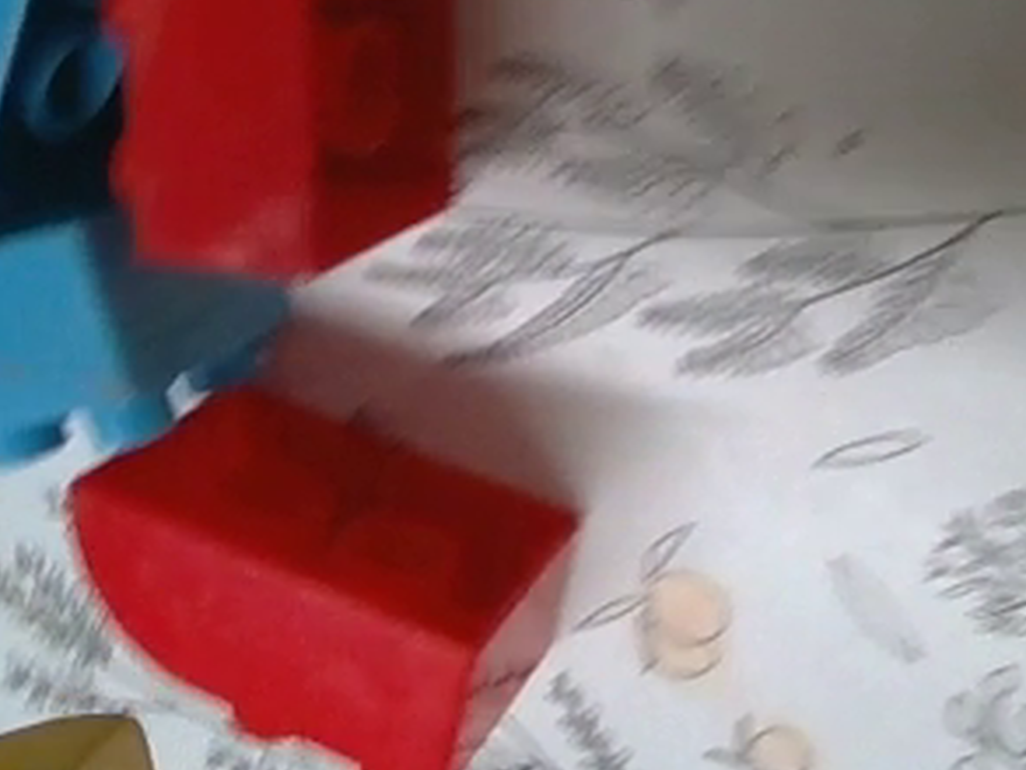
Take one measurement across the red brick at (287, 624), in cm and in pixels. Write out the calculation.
True span ≈ 3.7 cm
Edges: (243, 730), (369, 430)
Span in pixels = √((369 − 243)² + (730 − 430)²) = 325 px
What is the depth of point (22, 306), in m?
0.14
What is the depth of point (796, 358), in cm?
14.6
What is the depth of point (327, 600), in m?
0.14
